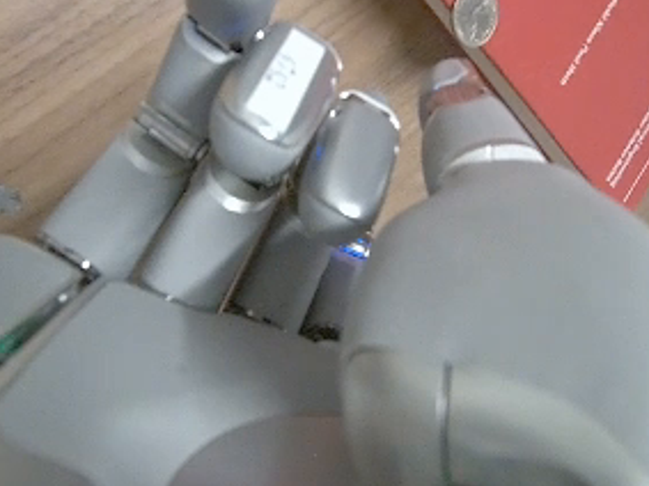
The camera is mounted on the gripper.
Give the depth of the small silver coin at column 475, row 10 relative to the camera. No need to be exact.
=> 0.20 metres
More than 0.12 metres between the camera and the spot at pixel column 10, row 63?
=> yes
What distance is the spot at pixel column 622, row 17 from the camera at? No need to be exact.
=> 0.24 metres
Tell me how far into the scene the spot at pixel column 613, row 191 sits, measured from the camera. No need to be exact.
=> 0.28 metres
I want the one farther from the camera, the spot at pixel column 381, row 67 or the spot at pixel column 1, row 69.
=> the spot at pixel column 381, row 67
